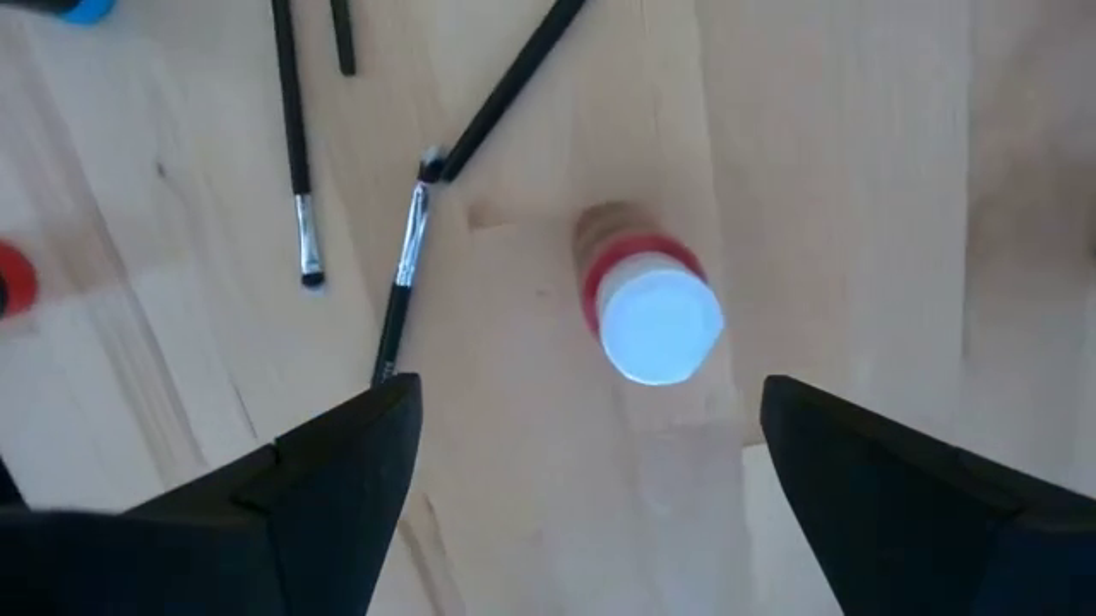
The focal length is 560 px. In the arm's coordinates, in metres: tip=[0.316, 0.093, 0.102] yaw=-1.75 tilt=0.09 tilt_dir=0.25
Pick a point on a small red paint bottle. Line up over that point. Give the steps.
Small red paint bottle: at (655, 319)
Going straight down, the gripper lands at: (596, 367)
Gap right in the image: about 0.012 m
Gap up in the image: about 0.011 m
Image right, in the arm's axes = (cos(yaw), sin(yaw)) = (cos(-1.75), sin(-1.75)) = (-0.178, -0.984)
Image up, in the arm's axes = (-sin(yaw), cos(yaw)) = (0.984, -0.178)
Move = gap right * image right + gap up * image up = 0.012 * (-0.178, -0.984) + 0.011 * (0.984, -0.178) = (0.009, -0.014) m
Goal = tip + move = (0.316, 0.093) + (0.009, -0.014) = (0.325, 0.079) m
Distance to move = sqrt(0.009^2 + (-0.014)^2) = 0.017 m
Lined up before the move (within 0.02 m)? 0.017 < 0.02, so yes
